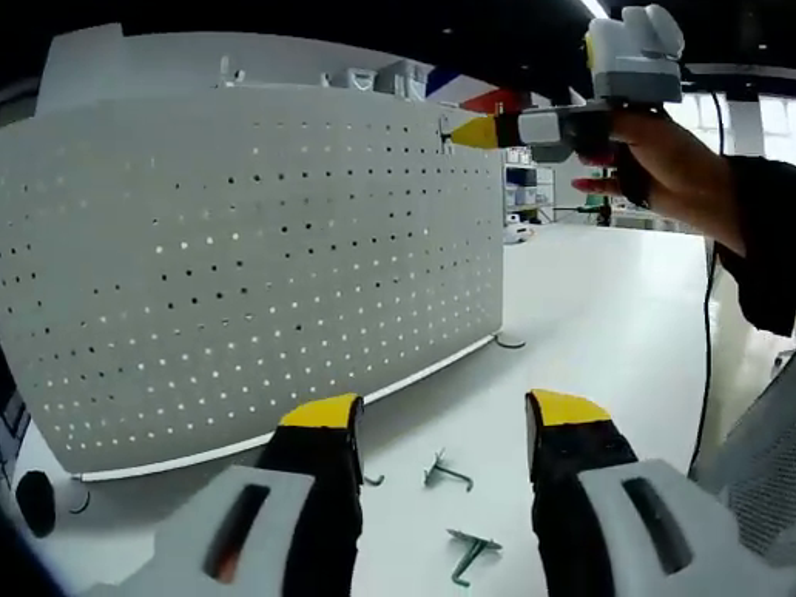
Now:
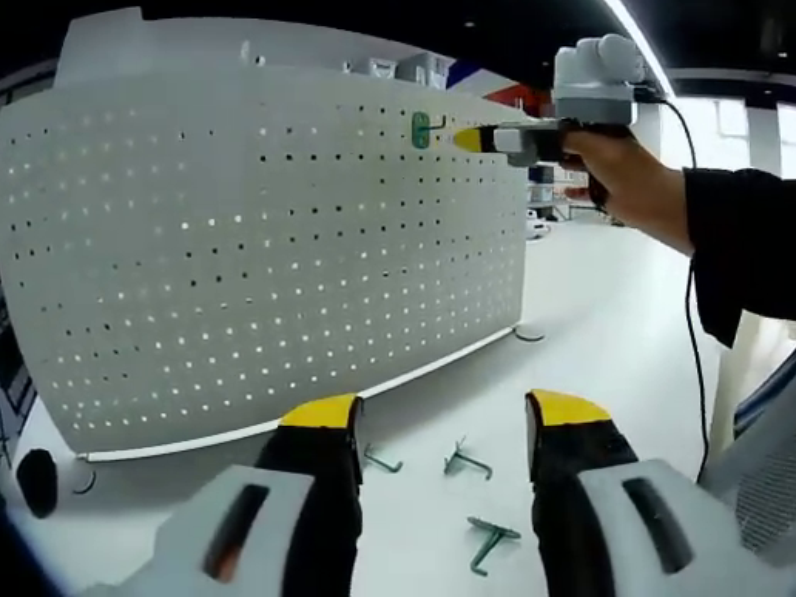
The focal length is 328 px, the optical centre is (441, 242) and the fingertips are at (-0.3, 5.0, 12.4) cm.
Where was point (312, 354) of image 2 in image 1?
[290, 370]
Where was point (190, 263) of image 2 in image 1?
[172, 284]
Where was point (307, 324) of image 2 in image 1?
[286, 341]
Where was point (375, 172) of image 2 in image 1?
[365, 186]
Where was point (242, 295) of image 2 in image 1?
[225, 314]
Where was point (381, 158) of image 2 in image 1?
[370, 172]
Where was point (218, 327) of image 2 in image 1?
[198, 347]
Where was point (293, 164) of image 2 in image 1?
[287, 182]
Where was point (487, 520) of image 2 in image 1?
[467, 532]
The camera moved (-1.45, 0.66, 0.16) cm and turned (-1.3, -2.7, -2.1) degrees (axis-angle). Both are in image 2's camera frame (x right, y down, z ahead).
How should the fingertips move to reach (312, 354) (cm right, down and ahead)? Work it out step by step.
Match in image 1: (290, 370)
Lens distortion: too large to triangulate
Depth ≈ 31.3 cm
Right of the camera ≈ -13.7 cm
Down from the camera ≈ 11.8 cm
From the fingertips = (right, down, depth) - fingertips = (-13.7, 11.8, 31.3) - (-0.3, 5.0, 12.4) = (-13.4, 6.8, 18.9) cm
Between the fingers? no
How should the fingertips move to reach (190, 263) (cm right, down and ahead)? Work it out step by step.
Match in image 1: (172, 284)
Lens distortion: too large to triangulate
Depth ≈ 22.3 cm
Right of the camera ≈ -21.9 cm
Down from the camera ≈ 1.8 cm
From the fingertips = (right, down, depth) - fingertips = (-21.9, 1.8, 22.3) - (-0.3, 5.0, 12.4) = (-21.6, -3.2, 9.9) cm
Between the fingers? no
